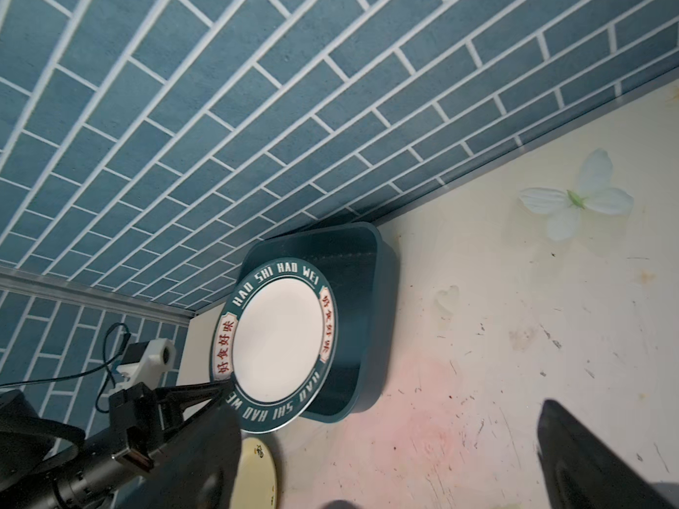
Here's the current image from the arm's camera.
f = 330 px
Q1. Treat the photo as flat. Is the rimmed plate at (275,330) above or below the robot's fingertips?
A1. above

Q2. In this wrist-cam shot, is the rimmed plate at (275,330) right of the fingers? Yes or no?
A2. no

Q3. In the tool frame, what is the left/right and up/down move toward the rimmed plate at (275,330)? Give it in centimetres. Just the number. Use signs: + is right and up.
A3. [-12.9, -19.5]

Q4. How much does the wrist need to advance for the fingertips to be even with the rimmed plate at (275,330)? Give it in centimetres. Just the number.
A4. 24.2

